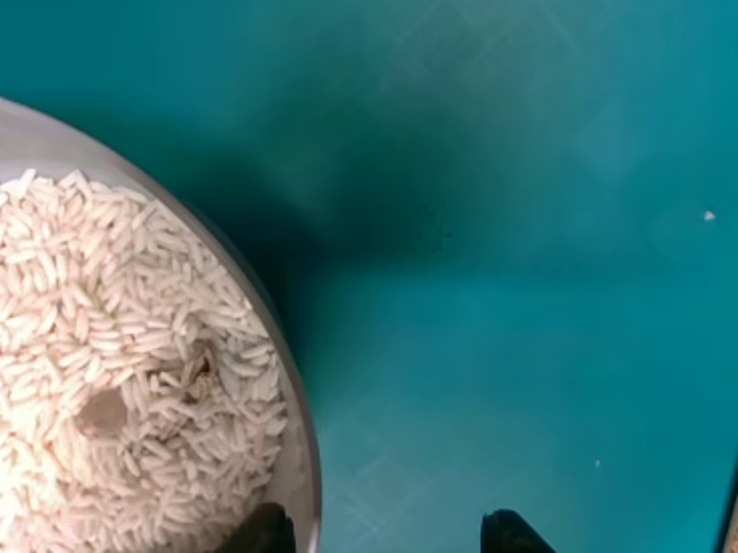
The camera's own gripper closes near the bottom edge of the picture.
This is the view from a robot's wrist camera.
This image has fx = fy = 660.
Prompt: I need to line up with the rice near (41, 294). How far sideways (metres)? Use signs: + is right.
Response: -0.070

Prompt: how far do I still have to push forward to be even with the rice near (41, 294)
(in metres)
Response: 0.049

